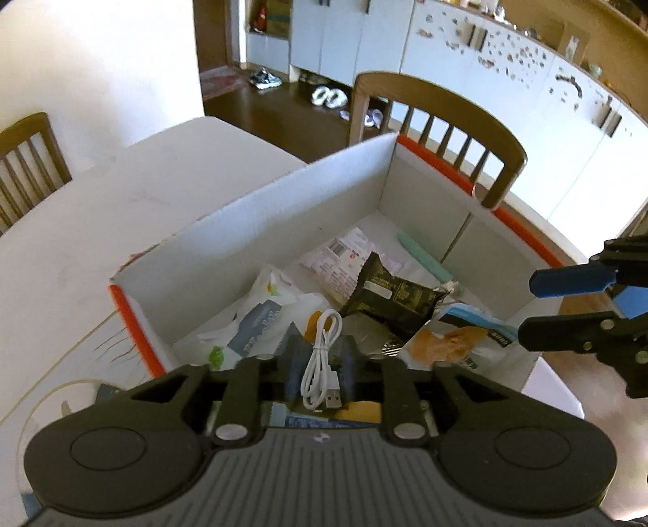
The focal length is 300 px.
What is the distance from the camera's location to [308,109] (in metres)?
2.001

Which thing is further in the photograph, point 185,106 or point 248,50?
point 248,50

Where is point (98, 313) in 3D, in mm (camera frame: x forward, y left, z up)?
(248, 230, -46)

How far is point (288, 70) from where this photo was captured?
215.6 centimetres

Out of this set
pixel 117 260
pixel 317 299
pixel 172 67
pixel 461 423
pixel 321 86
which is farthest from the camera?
pixel 321 86

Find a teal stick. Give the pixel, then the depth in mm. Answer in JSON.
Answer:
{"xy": [425, 260], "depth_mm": 314}

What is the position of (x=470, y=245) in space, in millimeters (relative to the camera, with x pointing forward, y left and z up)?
(268, -144, 23)

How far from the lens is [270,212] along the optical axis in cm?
22.5

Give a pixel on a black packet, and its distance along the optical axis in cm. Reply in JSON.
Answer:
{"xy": [389, 296], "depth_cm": 20.9}

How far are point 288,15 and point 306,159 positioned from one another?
4.486 ft

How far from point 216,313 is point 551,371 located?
1.187ft

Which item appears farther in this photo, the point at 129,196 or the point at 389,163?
the point at 129,196

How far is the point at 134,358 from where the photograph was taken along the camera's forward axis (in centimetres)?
23.1

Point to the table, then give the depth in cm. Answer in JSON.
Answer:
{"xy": [222, 159], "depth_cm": 39.4}

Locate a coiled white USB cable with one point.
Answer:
(320,361)

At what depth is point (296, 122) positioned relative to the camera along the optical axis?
1.877m

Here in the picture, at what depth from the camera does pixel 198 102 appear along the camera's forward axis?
3.446 ft

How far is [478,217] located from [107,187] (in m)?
0.471

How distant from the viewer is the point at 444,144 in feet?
2.150

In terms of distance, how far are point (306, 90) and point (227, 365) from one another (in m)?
2.537

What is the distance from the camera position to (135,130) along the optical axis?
909 mm
